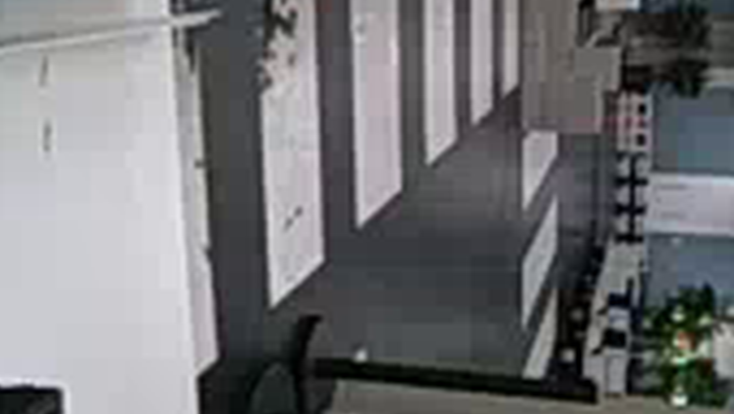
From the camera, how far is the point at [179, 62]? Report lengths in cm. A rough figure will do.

212

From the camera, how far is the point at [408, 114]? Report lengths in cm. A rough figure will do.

388

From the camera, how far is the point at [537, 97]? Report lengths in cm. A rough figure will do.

668

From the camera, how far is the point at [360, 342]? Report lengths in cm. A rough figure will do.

352

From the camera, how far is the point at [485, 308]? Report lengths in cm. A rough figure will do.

583

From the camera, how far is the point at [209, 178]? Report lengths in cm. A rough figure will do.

230

